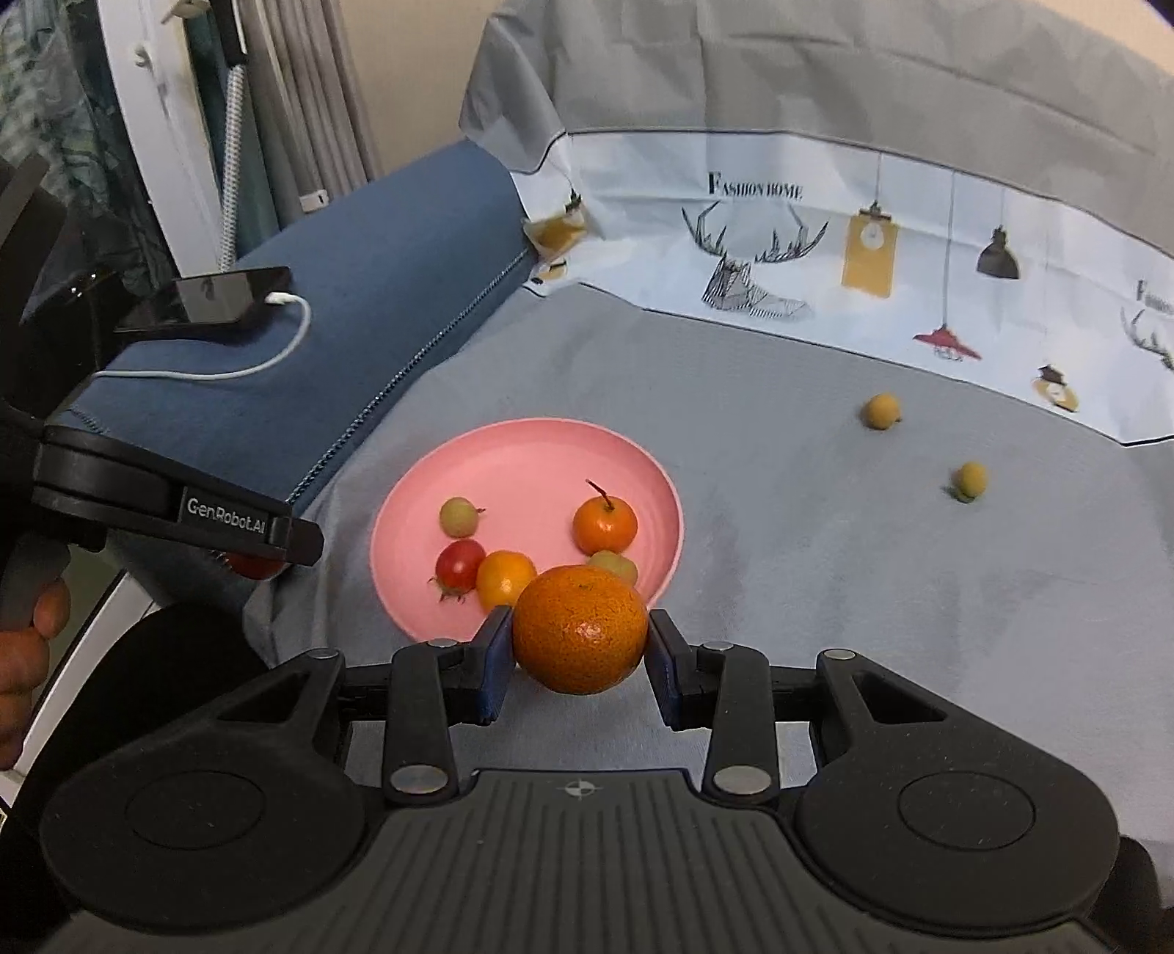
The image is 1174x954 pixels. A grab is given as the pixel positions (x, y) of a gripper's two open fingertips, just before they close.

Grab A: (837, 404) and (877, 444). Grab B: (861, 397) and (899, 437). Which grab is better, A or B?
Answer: B

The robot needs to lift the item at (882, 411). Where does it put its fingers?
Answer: [[855, 406], [908, 426]]

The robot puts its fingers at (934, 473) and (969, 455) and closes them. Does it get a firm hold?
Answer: No

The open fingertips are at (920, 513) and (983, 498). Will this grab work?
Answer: No

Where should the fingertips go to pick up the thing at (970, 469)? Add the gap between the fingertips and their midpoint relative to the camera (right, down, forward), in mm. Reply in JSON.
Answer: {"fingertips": [[946, 467], [994, 498]], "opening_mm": 48, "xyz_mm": [298, -6, 348]}

